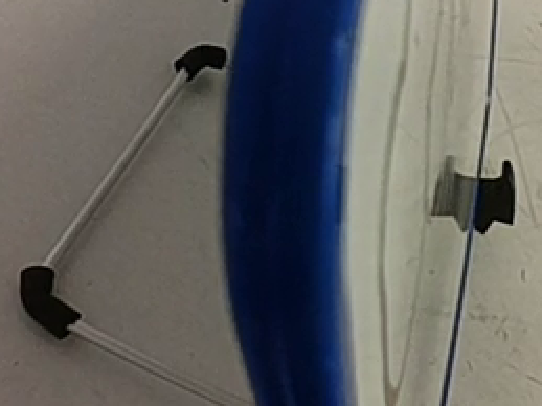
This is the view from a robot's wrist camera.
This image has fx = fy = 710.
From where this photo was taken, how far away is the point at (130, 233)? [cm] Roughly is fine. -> I'd say 27 centimetres.
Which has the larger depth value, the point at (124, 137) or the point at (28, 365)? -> My answer is the point at (124, 137).
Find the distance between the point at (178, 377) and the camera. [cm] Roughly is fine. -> It's 24 centimetres away.
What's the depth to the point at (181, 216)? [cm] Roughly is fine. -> 28 centimetres.
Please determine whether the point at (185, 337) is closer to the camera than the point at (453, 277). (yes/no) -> Yes
